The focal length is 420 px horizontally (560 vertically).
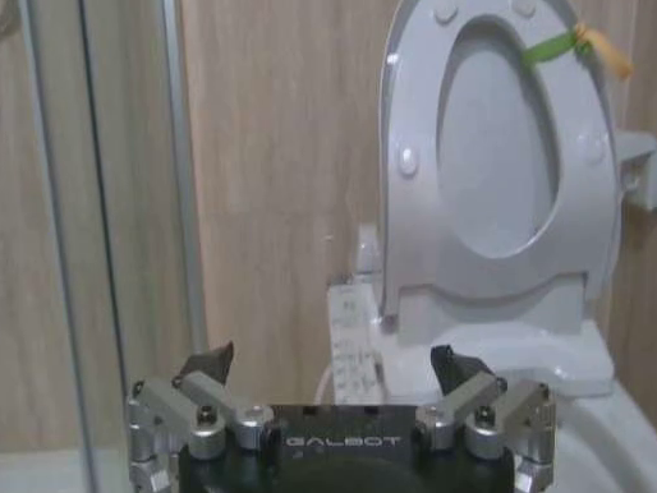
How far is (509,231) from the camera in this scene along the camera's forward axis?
74.0 cm

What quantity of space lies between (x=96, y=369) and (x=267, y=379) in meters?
0.642

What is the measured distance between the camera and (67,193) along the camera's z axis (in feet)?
1.562

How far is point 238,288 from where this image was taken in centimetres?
104.1

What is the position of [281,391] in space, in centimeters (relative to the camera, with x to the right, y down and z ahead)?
(-12.6, 28.7, 110.5)

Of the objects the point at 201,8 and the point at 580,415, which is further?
the point at 201,8

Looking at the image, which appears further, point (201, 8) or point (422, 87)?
point (201, 8)

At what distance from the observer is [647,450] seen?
613 millimetres

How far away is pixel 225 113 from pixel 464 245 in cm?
59.2

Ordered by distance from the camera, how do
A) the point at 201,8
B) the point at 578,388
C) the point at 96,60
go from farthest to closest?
the point at 201,8 > the point at 578,388 > the point at 96,60

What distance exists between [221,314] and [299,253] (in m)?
0.232

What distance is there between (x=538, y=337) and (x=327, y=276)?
48.9 cm

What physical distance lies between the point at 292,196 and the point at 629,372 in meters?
0.926

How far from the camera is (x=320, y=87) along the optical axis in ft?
3.168

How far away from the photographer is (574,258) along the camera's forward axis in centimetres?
70.6

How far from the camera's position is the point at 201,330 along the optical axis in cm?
78.7

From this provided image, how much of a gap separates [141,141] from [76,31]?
0.216 m

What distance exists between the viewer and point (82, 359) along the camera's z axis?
47.0cm

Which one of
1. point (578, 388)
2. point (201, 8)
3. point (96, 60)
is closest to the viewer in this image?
point (96, 60)

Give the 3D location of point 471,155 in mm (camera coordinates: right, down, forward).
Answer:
(252, -123, 736)

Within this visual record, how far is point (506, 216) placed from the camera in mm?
742

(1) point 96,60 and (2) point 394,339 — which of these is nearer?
(1) point 96,60

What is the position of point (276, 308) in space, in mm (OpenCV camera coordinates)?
(-135, 117, 1062)
